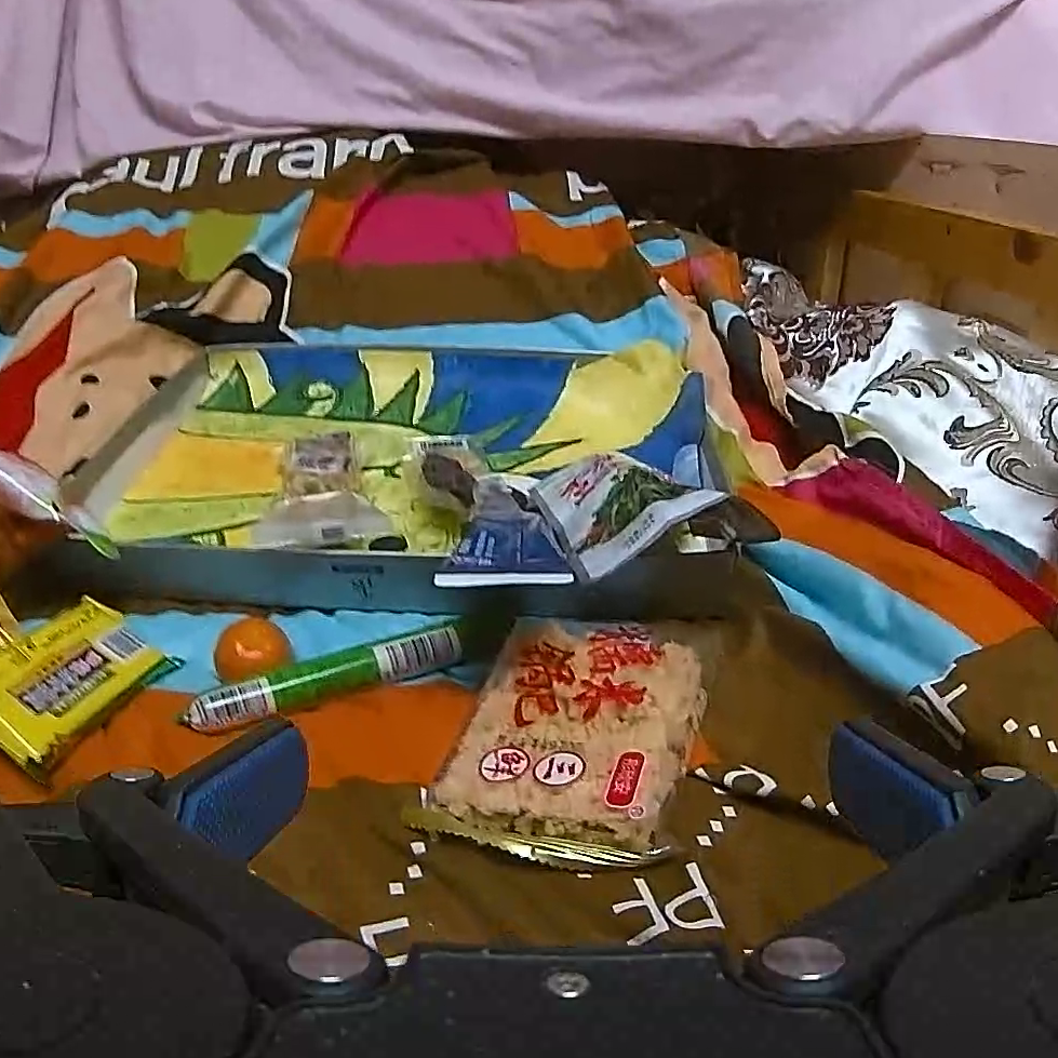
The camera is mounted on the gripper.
Where in the image do you see the patterned satin quilt, and how far from the camera (in cm)?

column 992, row 404, 41.7 cm

Give the pixel coordinates of the small orange ball.

column 252, row 644

Give a pixel on a rice cracker pack, and its distance along the optical axis in cm.

column 576, row 739, 25.5 cm

